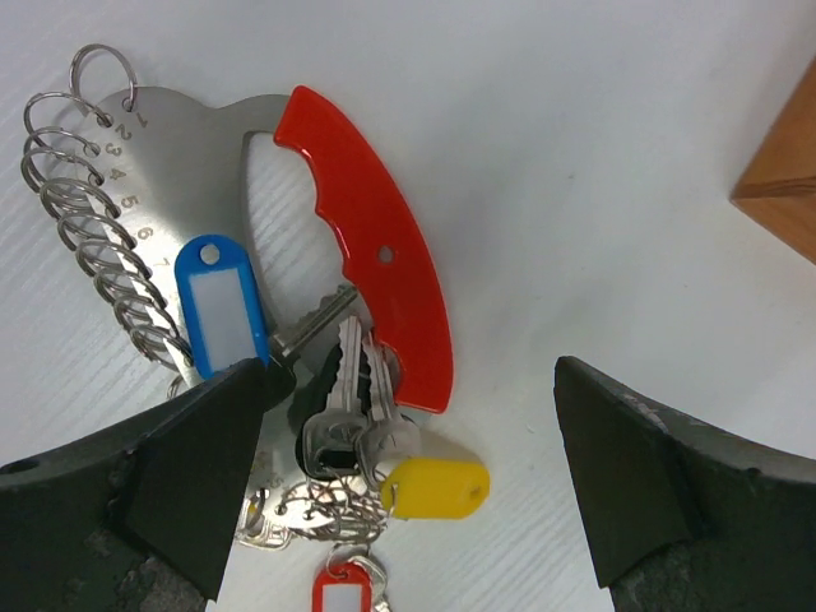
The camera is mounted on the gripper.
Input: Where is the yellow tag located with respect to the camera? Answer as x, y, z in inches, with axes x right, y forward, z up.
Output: [0.3, 6.7, -2.5]
